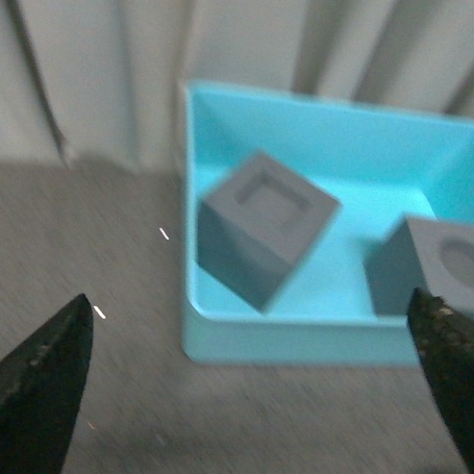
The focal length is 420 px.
Find the true width of the recessed cube at (263, 219).
8.7 centimetres

From where this photo was taken, how far away is the recessed cube at (263, 219)?
32.8 centimetres

